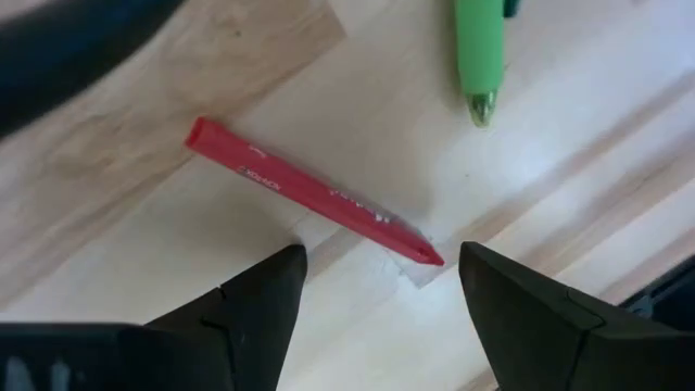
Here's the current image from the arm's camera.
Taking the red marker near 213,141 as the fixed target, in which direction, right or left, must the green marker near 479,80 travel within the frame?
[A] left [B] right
A
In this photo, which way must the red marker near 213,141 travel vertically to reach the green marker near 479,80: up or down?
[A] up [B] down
A
